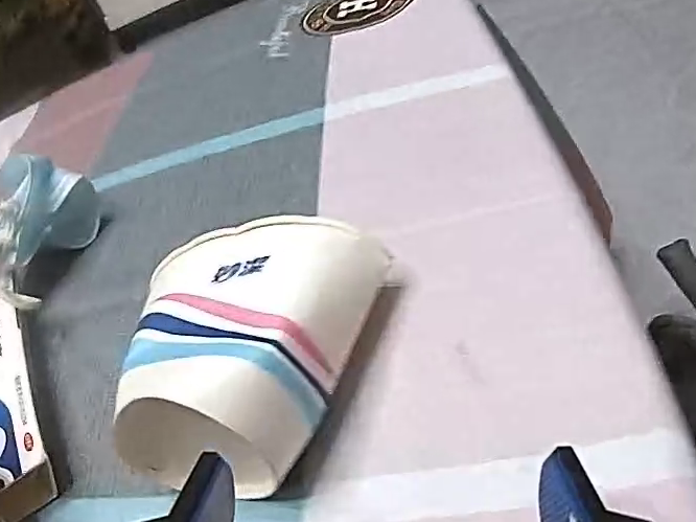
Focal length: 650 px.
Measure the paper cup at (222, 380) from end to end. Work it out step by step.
Actual size ≈ 9.6 cm
Edge pixels: (174, 488), (295, 217)
Size in pixels = √((295 - 174)² + (488 - 217)²) = 297 px
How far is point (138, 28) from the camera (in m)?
1.71
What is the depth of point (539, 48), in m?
1.11
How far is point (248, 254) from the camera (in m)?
0.21
